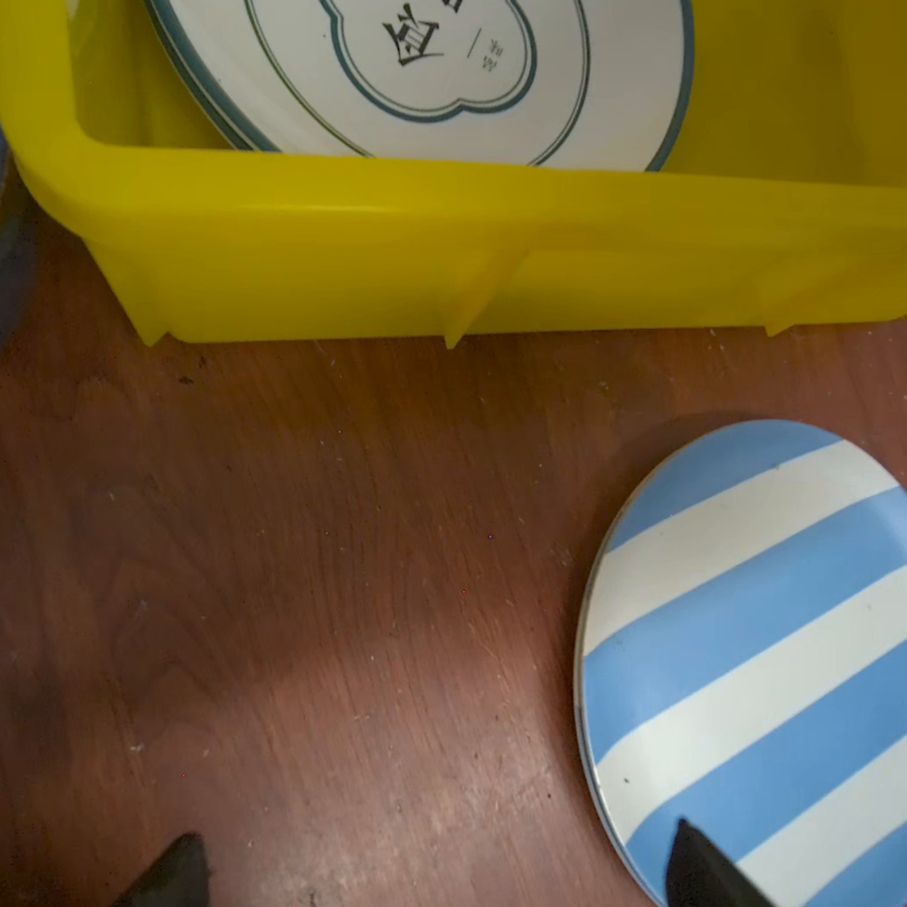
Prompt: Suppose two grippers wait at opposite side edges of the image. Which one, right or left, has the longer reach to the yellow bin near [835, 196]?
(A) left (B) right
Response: A

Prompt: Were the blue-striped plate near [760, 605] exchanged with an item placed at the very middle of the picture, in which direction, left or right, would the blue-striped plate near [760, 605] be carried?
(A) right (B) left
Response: B

